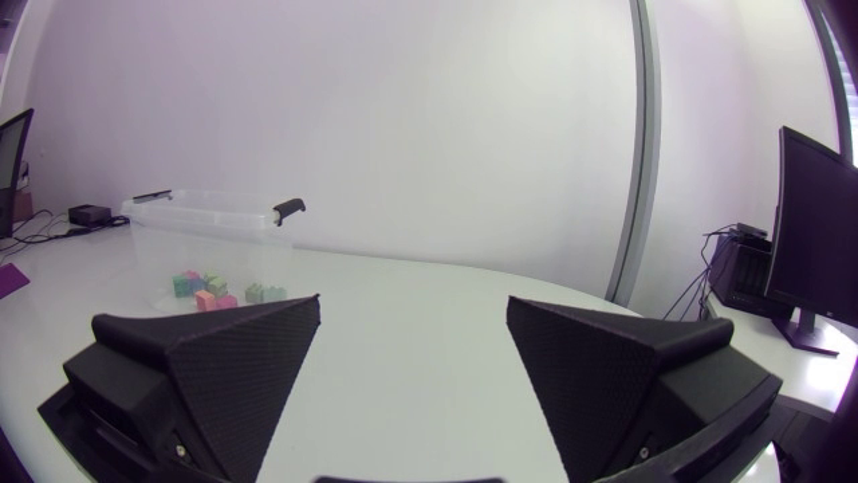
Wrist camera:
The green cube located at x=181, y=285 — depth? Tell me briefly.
About 343 mm from the camera.
